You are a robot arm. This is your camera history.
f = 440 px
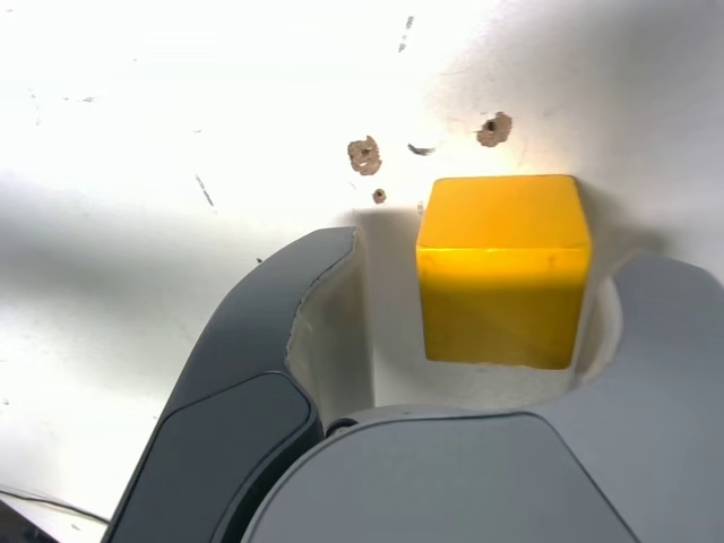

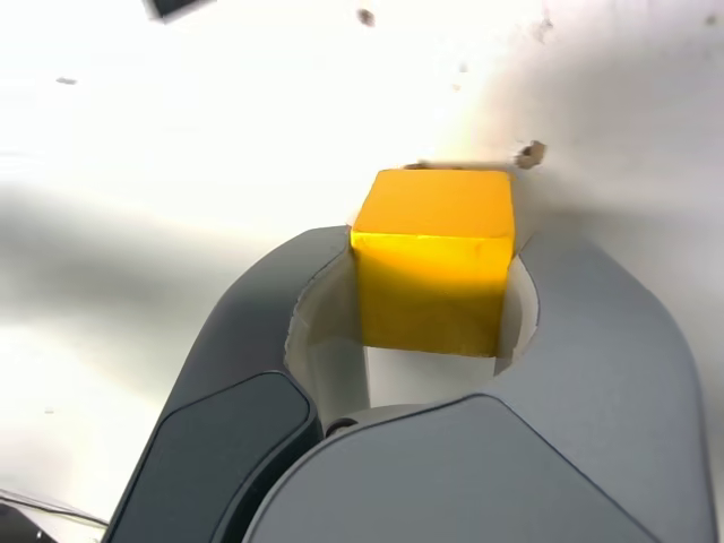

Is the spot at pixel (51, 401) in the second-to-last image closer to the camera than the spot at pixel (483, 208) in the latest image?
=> no
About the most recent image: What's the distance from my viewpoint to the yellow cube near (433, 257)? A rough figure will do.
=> 10 cm
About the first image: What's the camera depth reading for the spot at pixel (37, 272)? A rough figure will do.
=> 22 cm
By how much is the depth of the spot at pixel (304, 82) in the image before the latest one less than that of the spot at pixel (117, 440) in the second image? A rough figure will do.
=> 21 cm
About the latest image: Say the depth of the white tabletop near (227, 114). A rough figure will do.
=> 17 cm
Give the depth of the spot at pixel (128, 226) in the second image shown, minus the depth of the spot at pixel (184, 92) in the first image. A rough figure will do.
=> 7 cm
